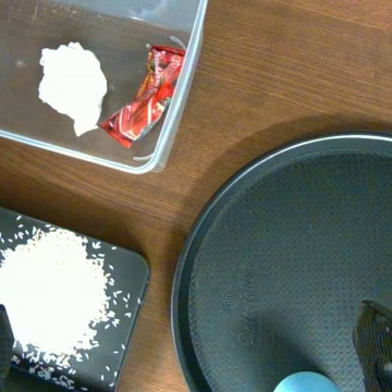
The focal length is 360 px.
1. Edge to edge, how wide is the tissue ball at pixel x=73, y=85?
0.075 meters
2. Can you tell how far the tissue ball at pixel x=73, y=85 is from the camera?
0.388 meters
